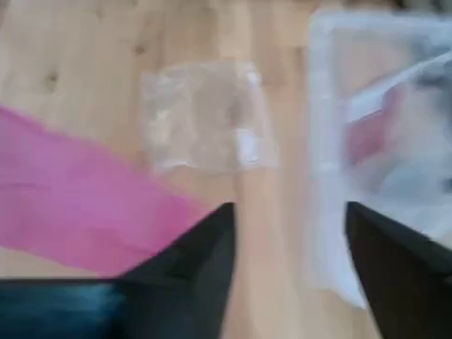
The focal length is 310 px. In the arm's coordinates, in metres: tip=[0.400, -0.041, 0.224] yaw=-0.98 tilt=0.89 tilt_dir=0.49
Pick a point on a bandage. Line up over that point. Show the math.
Bandage: at (56, 193)
Where the gripper would land: (243, 299)
Offset right in the image ≈ -0.204 m
Offset up in the image ≈ 0.101 m
Image right, in the arm's axes = (cos(yaw), sin(yaw)) = (cos(-0.98), sin(-0.98)) = (0.557, -0.830)
Image up, in the arm's axes = (-sin(yaw), cos(yaw)) = (0.830, 0.557)
Move = offset right · image right + offset up · image up = -0.204 · (0.557, -0.830) + 0.101 · (0.830, 0.557) = (-0.030, 0.226) m
Target = tip + move = (0.400, -0.041) + (-0.030, 0.226) = (0.370, 0.185) m
Distance to move = √((-0.030)² + 0.226²) = 0.228 m
Already lined up (within 0.02 m)? 0.228 ≥ 0.02, so no
